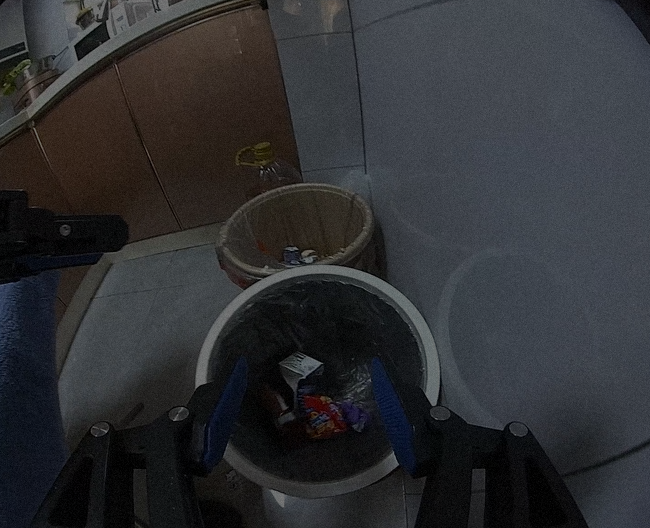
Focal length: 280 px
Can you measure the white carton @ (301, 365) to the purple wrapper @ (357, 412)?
My estimate is 4.3 in.

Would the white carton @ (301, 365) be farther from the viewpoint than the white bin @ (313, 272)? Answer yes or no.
yes

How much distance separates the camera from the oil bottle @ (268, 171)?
The oil bottle @ (268, 171) sits about 26.4 in away.

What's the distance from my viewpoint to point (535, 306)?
4.2 in from the camera.

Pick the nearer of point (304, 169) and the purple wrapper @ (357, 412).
The purple wrapper @ (357, 412) is closer.

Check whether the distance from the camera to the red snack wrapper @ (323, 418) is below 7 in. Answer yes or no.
no

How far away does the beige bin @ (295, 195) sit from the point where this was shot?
I'd say 23.6 in.

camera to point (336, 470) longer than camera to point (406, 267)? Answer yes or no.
no

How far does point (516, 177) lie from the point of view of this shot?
It's about 4.4 in away.

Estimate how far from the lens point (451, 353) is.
Its depth is about 9.1 in.

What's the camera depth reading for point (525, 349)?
Somewhere near 4.6 in.

